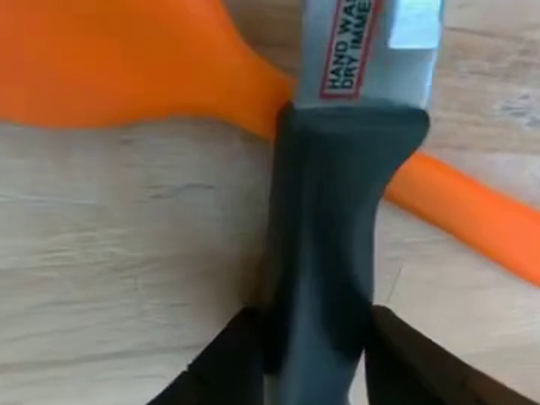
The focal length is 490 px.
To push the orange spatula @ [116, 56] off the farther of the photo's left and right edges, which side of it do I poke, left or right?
left
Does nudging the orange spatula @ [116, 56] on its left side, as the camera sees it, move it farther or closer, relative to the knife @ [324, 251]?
closer
